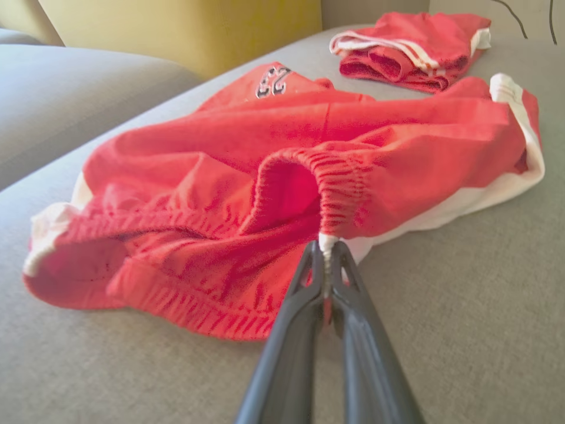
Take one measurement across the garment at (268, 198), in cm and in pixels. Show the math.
Physical span: about 31.9 cm
Opposite edges: (52, 304), (511, 80)
Apparent span = sqrt((511 - 52)^2 + (304 - 80)^2) = 511 px
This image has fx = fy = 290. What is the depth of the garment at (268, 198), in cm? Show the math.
Depth = focal length * physical span / apparent span = 290 * 31.9 / 511 = 18.1 cm
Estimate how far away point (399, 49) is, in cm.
29.8
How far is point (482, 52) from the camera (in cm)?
36.6
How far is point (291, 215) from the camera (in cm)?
14.8
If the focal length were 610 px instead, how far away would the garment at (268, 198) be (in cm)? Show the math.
Depth = focal length * physical span / apparent span = 610 * 31.9 / 511 = 38.1 cm
